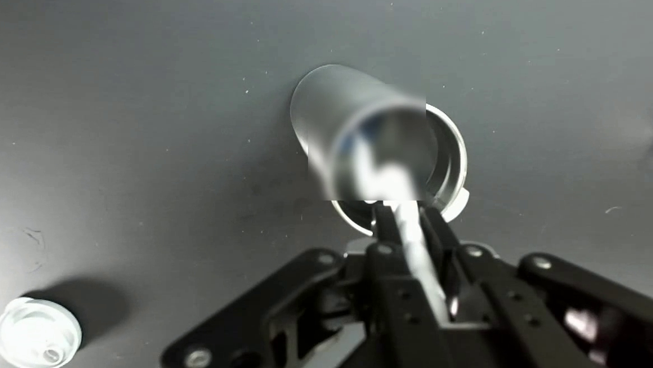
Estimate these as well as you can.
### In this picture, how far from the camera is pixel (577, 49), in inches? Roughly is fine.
around 19 inches

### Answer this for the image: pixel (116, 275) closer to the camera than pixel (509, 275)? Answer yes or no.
no

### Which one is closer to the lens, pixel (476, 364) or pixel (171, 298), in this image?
pixel (476, 364)

